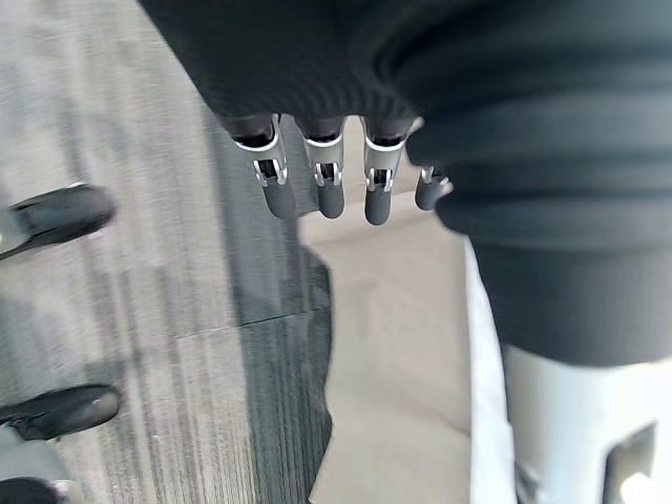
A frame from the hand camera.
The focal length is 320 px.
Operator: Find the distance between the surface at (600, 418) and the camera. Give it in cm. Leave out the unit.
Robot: 6.8
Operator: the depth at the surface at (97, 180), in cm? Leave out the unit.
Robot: 53.9
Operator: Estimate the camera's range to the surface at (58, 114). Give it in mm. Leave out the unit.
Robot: 512
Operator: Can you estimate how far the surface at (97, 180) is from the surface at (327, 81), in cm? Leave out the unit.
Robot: 63.5
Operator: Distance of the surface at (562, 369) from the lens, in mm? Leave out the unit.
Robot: 68
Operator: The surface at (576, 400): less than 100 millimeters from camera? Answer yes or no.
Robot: Yes
